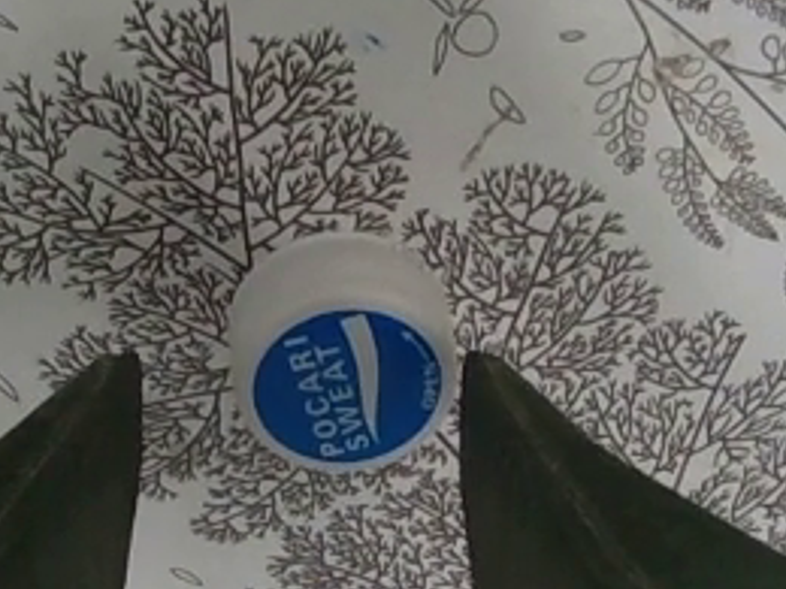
Query: Depth estimate for the blue label seen at (352,379), please. A rough figure will do.
Result: 15 cm
Query: Am I right that the blue label seen at (352,379) is wider than 1 cm? True or false?
Result: True
Query: please estimate depth for the blue-topped white cap seen at (340,321)
A rough figure will do.
Result: 15 cm
